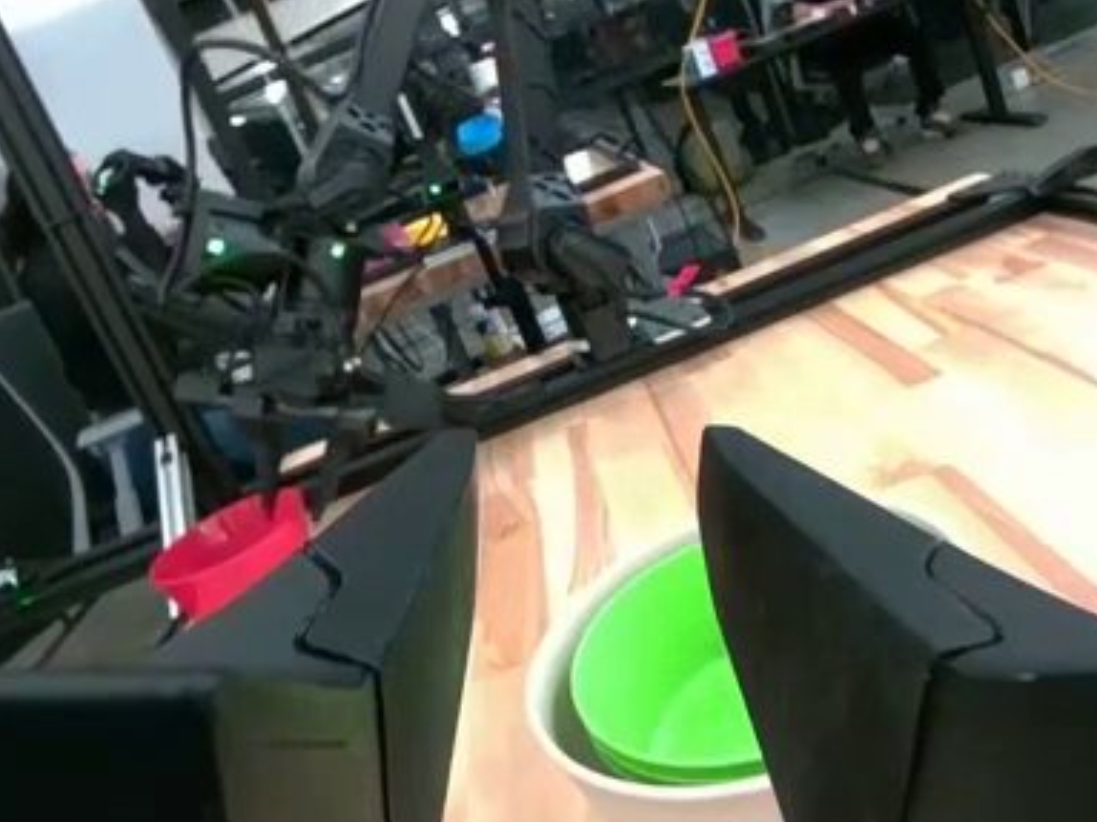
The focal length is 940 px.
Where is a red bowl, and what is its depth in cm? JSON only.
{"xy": [219, 559], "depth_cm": 68.2}
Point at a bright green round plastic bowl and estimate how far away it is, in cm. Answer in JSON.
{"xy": [657, 700], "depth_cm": 33.4}
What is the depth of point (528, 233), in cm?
72.8
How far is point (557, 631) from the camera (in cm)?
34.0
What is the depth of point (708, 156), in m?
4.020
